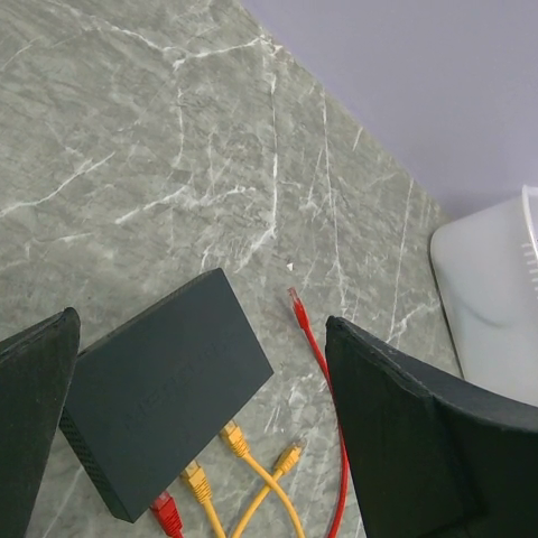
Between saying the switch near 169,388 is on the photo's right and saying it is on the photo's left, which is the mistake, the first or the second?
The first.
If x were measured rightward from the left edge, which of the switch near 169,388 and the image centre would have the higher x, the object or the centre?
The centre.
